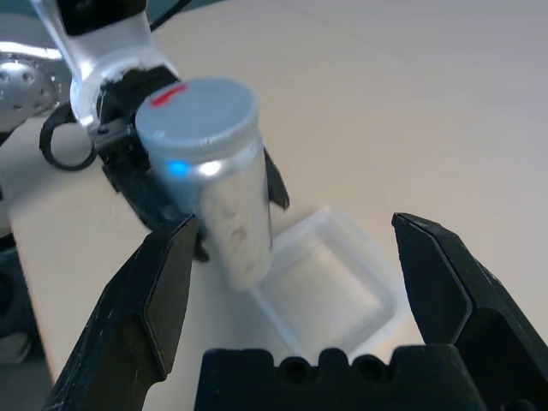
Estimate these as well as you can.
| sensor-to-spot at (109, 348) distance | 2.6 in |
| line length the spot at (278, 325) to the spot at (48, 14) | 9.8 in |
| proximity winner the spot at (133, 292) vs the spot at (513, 109) | The spot at (133, 292) |
| the spot at (288, 248) observed depth | 12.9 in |
